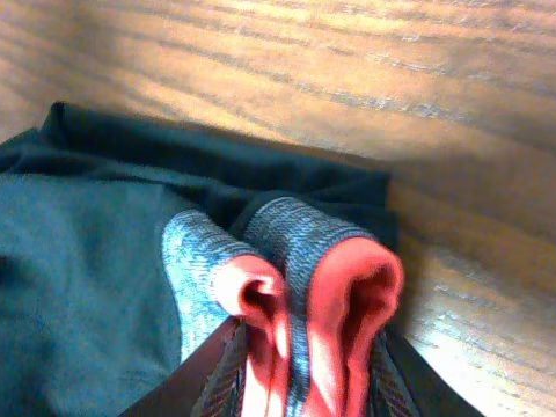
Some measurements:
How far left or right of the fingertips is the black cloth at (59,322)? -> left by 110 millimetres
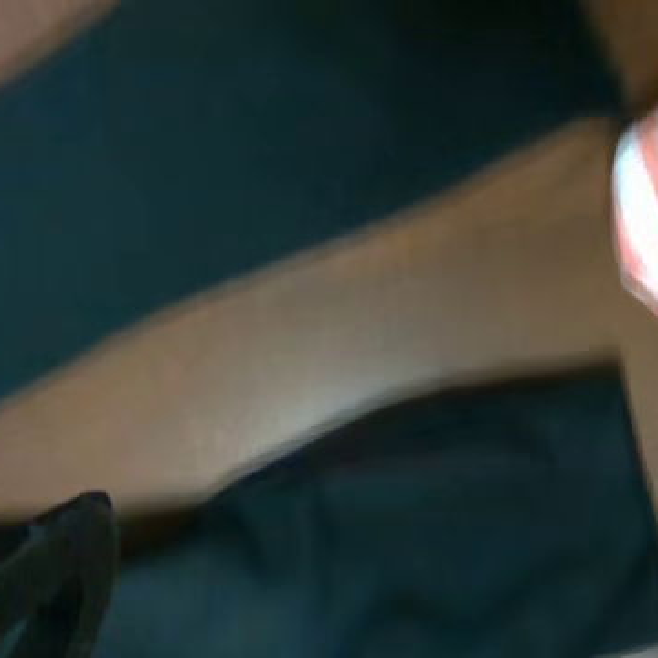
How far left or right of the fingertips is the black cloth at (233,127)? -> left by 73 millimetres
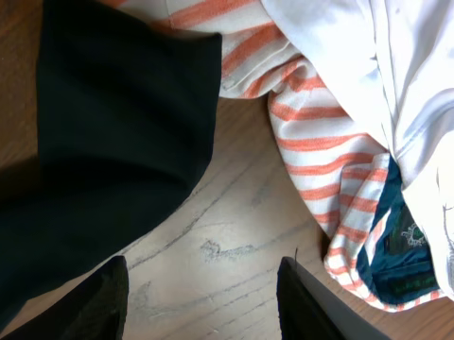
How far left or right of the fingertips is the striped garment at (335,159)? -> right by 90 millimetres
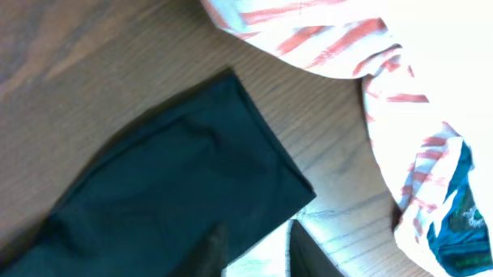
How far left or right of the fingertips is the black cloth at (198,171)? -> left by 46 millimetres
